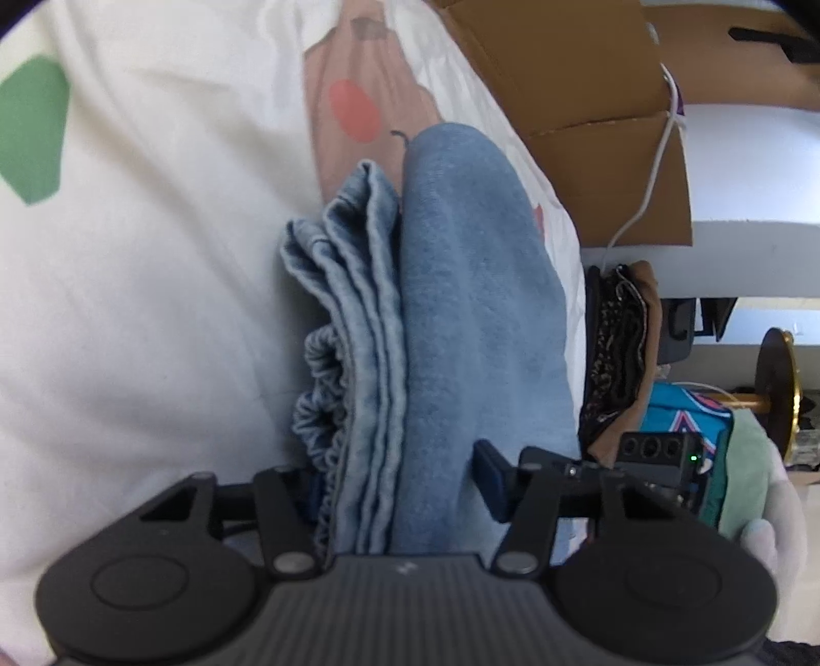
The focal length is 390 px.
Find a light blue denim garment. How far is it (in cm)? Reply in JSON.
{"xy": [348, 421], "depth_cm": 11.8}
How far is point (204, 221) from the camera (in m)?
0.105
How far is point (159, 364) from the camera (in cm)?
9.4
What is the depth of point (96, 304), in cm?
7.8
